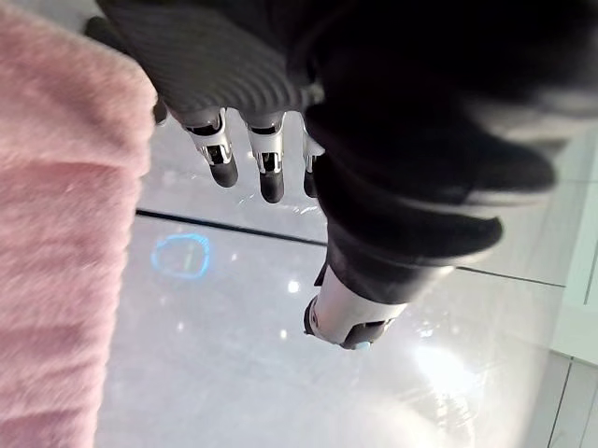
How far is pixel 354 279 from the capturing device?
9.1 cm

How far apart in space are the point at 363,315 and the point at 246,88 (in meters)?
0.088

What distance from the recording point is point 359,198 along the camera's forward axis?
0.073 m

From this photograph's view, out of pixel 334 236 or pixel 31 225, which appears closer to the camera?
pixel 334 236

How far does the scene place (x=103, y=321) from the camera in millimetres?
174

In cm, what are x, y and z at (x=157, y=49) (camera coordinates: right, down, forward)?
(-3.6, -4.5, 6.9)

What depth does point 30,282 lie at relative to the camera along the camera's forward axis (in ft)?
0.481

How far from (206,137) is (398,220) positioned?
97 mm

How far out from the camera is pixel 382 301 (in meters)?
0.096

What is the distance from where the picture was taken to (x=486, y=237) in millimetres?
70

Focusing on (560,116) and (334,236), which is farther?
(334,236)

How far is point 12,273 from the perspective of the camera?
0.141 metres

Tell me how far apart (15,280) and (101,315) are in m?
0.046

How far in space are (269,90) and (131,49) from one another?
0.036 metres

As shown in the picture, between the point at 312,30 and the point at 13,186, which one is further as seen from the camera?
the point at 13,186

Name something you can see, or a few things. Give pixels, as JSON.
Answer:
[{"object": "towel", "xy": [56, 252]}]

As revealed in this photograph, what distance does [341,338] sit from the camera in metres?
0.135

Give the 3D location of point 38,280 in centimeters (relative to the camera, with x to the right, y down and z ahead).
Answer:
(-14.1, 2.5, 14.9)
